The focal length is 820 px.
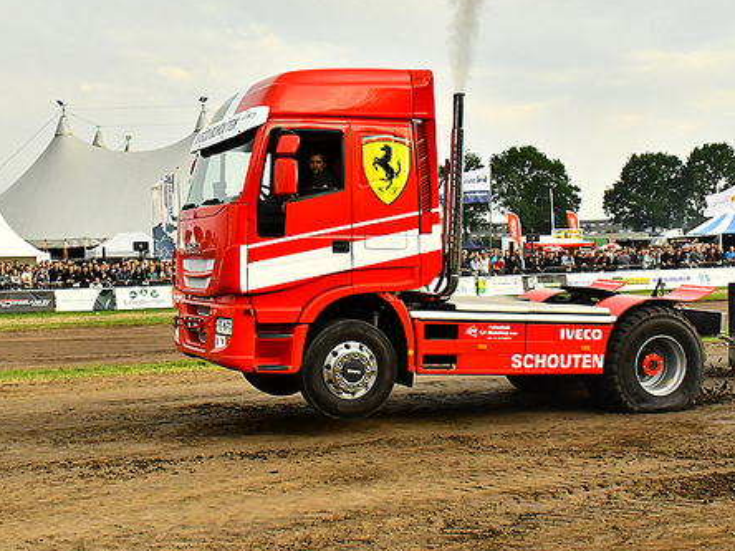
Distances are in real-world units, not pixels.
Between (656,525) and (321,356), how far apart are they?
3238 mm

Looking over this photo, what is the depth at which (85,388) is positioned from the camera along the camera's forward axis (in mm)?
11468

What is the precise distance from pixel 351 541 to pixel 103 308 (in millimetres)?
26119

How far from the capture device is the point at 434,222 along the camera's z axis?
7.81 metres

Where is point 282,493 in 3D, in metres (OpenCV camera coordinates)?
(-0.61, 1.55, 5.76)

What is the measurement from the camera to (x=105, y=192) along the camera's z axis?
1808 inches

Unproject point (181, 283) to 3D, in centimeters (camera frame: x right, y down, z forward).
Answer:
(-192, 8, 830)

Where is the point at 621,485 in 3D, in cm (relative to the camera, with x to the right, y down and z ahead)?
(179, 149, 593)

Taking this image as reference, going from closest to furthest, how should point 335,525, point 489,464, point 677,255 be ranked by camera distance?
point 335,525
point 489,464
point 677,255

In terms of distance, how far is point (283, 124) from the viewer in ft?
23.7

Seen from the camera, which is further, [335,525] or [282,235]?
[282,235]

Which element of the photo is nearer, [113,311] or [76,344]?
[76,344]

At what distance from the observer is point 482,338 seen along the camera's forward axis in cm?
800

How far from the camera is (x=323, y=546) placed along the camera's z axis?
470 centimetres

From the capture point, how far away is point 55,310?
28899mm

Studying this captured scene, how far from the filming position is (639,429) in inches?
310

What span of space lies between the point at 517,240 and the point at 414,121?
73.8ft

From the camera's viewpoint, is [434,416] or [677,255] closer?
[434,416]

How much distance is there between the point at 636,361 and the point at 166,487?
5086 mm

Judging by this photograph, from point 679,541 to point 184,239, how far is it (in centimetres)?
525

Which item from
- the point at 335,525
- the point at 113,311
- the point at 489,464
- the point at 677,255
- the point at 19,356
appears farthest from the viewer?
the point at 677,255

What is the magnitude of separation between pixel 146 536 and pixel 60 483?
4.80 feet

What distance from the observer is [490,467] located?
6.45 metres
